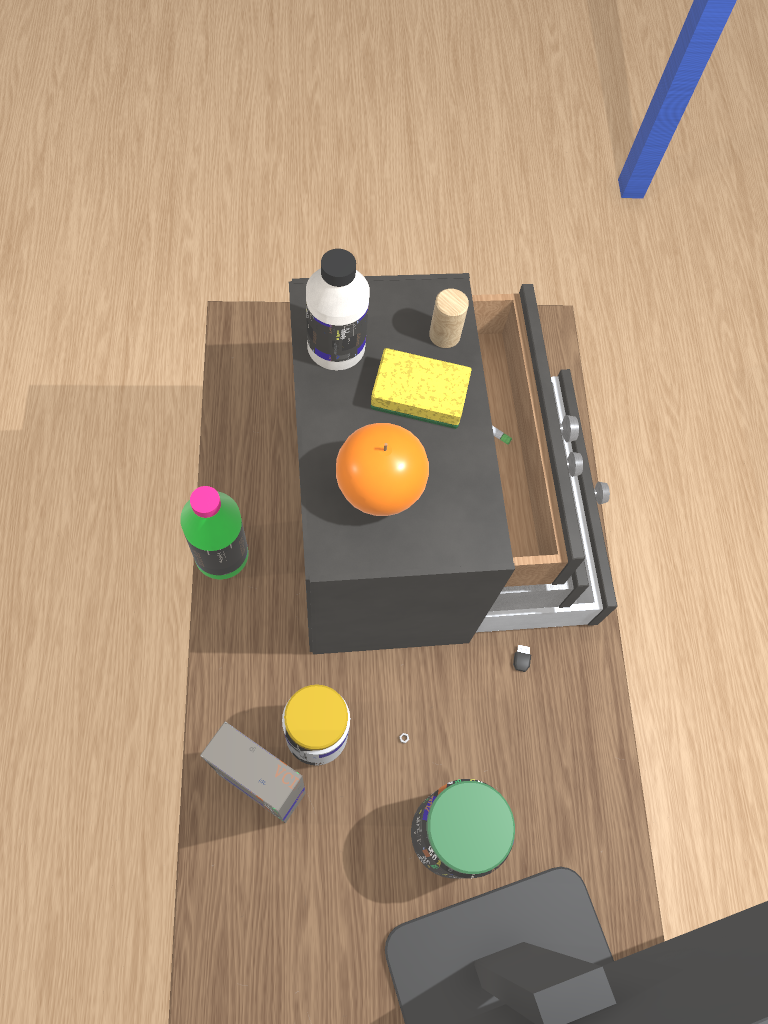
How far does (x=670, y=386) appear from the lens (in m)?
1.961

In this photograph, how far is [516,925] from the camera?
0.885 meters

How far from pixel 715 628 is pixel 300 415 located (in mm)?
1235

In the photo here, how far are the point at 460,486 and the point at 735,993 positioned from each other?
439 mm

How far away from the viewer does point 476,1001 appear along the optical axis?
2.809ft

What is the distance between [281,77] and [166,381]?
3.118ft

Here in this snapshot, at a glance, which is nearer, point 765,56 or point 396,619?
point 396,619

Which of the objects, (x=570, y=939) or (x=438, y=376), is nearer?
(x=438, y=376)

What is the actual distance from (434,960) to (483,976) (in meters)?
0.058

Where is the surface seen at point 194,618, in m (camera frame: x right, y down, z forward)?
(-0.219, 0.123, 0.998)

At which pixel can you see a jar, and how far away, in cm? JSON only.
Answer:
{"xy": [463, 830], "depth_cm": 79.9}

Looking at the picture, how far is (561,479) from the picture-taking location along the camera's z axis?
0.814 metres

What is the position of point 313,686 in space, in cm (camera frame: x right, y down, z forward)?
(-7.0, 17.4, 86.1)

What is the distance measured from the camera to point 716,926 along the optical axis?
77.1cm

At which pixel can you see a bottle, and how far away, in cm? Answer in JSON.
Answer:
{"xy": [214, 533], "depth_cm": 90.7}

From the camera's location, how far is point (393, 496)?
0.725 m

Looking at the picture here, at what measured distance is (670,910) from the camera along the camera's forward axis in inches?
60.28

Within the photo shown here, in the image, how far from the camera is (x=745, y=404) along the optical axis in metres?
1.956

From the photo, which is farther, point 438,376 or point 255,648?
point 255,648
